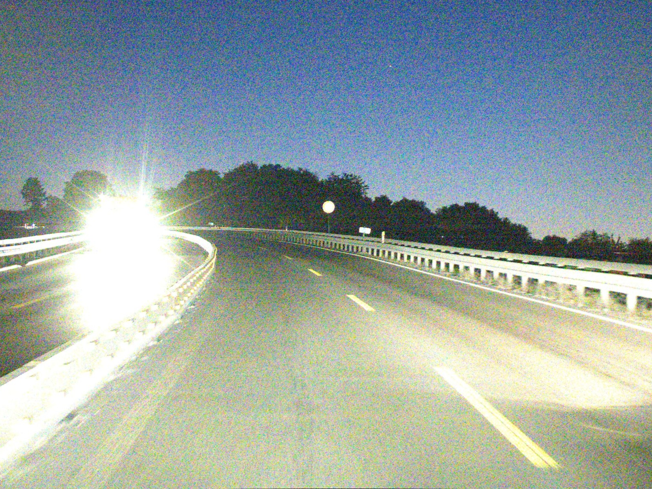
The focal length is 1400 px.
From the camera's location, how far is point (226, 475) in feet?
28.0

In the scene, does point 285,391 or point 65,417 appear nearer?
point 65,417

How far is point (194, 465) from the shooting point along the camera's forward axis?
886cm

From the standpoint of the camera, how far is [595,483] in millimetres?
8355

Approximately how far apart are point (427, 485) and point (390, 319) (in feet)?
47.1

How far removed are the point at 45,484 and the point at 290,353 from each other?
326 inches

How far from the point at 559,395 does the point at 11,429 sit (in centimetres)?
587

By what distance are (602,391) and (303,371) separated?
3.22 m

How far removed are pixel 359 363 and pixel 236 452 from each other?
20.0ft

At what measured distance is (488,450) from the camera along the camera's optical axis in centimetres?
957

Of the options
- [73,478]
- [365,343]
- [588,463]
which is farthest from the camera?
[365,343]

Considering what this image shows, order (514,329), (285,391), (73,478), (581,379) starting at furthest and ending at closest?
(514,329), (581,379), (285,391), (73,478)

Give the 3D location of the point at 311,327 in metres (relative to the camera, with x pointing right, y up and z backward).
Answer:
(-0.22, -1.22, -20.78)

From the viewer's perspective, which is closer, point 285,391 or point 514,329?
point 285,391

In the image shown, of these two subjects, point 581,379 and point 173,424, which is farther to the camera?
point 581,379

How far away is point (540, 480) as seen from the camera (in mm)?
8414

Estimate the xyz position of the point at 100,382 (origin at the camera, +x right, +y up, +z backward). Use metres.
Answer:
(-1.93, -1.17, -11.95)

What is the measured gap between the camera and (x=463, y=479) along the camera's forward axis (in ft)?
27.7

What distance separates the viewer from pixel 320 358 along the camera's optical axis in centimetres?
1574

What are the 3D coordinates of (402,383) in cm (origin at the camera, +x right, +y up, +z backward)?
(74, -133, -1345)

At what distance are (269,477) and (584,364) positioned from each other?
788 cm

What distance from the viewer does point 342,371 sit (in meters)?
14.5

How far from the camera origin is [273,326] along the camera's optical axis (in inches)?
817
